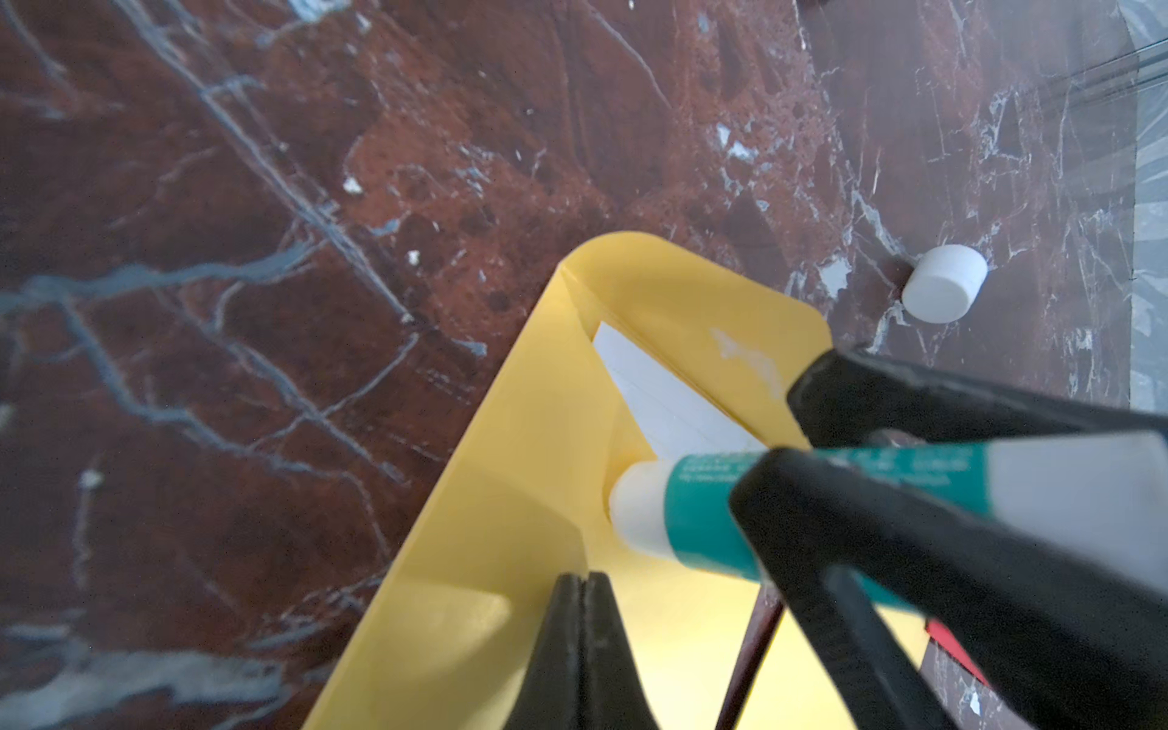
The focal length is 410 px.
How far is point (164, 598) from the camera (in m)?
0.064
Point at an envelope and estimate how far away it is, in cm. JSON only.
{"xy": [506, 455], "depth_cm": 9.0}
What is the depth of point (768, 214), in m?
0.138
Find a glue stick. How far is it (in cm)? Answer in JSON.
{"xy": [701, 506], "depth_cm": 7.9}
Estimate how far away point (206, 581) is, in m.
0.067
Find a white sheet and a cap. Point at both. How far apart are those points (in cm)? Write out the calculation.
White sheet: at (657, 392), depth ≈ 11.3 cm
Cap: at (945, 288), depth ≈ 16.8 cm
Difference across the image ≈ 13.4 cm
Depth difference = 16.8 - 11.3 = 5.5 cm
Total distance = sqrt(difference across the image^2 + depth difference^2) = sqrt(13.4^2 + 5.5^2) = 14.5 cm
